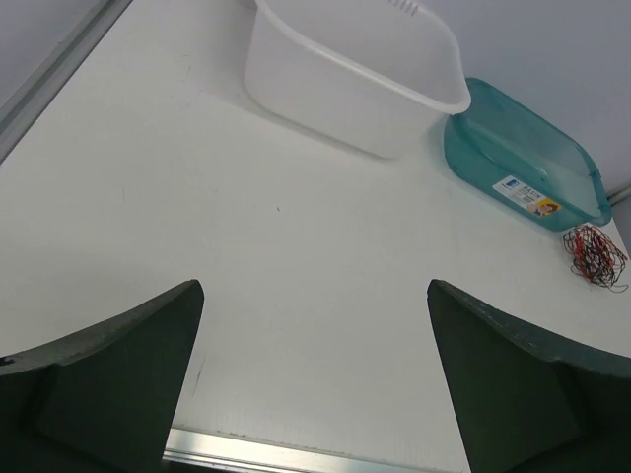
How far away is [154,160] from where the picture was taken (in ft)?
1.577

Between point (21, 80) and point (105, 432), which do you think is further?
point (21, 80)

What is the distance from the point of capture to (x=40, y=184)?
41.4 cm

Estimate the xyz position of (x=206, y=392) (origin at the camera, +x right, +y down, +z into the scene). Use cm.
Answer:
(-9.6, 14.3, 37.8)

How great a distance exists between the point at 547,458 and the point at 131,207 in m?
0.449

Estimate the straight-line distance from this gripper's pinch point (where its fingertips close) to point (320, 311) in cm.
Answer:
32.6

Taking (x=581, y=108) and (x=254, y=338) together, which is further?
(x=581, y=108)

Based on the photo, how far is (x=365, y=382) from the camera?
44.8 centimetres

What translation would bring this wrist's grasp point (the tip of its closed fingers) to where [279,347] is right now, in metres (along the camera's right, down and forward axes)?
(-0.027, 0.094, 0.279)

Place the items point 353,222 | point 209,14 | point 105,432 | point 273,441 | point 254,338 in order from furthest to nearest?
point 209,14 > point 353,222 > point 254,338 > point 273,441 > point 105,432

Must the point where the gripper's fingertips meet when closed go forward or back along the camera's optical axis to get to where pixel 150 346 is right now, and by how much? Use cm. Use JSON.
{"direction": "back", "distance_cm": 4.5}

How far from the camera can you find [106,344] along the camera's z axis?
0.085m

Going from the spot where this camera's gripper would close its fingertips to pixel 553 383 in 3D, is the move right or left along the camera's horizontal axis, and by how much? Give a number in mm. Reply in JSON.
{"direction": "right", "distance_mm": 47}

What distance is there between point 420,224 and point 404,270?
4.00 inches

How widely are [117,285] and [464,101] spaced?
1.697 feet

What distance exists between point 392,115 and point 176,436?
1.553ft

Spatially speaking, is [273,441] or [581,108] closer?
[273,441]

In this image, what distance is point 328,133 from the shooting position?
60.4cm

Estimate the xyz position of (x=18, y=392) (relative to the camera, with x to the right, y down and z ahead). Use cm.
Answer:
(-4.4, 2.2, 6.0)

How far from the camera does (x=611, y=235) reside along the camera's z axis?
870 millimetres

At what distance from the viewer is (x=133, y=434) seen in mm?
96

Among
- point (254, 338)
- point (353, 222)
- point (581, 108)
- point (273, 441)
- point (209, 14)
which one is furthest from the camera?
point (581, 108)

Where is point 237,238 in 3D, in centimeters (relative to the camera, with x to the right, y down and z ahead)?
(-8.3, -1.0, 47.2)

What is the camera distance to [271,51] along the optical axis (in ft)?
1.609

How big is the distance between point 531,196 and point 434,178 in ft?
0.589

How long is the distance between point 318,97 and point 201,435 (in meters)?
0.441

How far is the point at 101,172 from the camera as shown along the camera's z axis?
1.463ft
